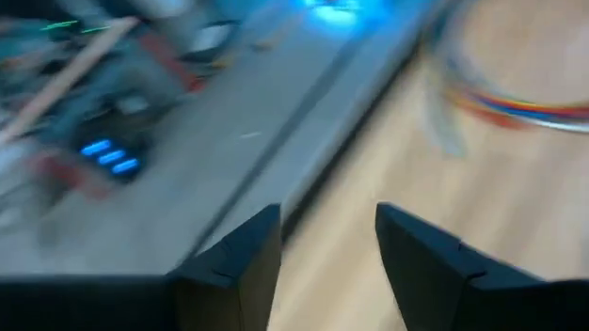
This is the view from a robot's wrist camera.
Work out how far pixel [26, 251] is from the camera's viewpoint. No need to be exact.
Roughly 264 centimeters.
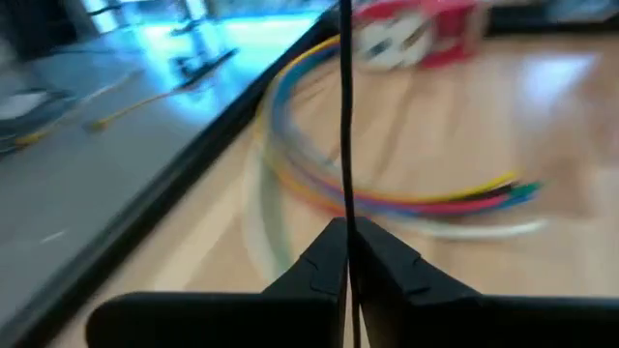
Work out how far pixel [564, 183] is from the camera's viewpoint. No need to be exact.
Roughly 20 centimeters.
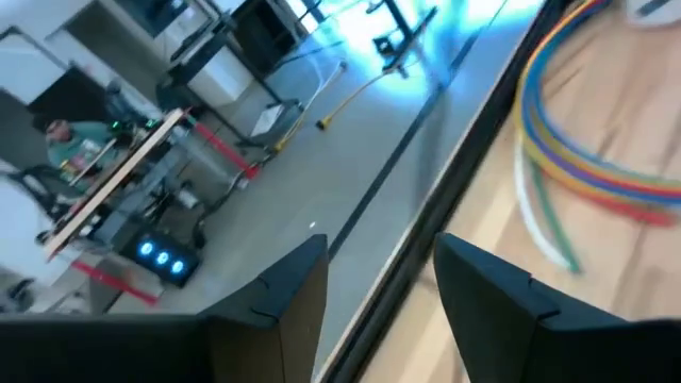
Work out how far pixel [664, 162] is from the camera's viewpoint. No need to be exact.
Roughly 25 centimeters.
